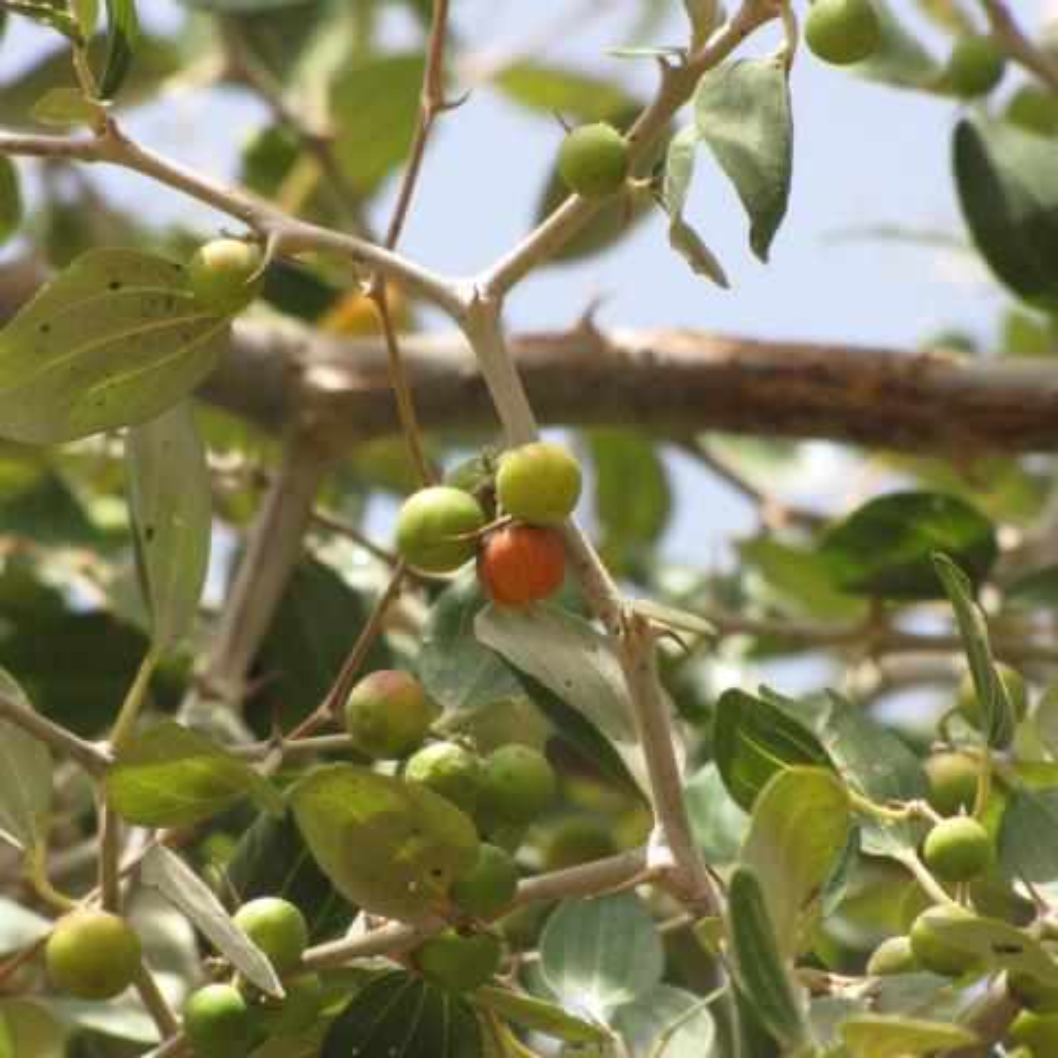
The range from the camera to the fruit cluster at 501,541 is 0.533 metres.
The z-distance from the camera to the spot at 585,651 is 0.546 metres.
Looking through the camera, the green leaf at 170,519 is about 0.556 metres away.
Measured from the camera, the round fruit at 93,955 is 0.514 metres away.
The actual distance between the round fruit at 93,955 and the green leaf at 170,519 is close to 0.079 metres.
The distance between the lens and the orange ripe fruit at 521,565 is 0.532 metres.
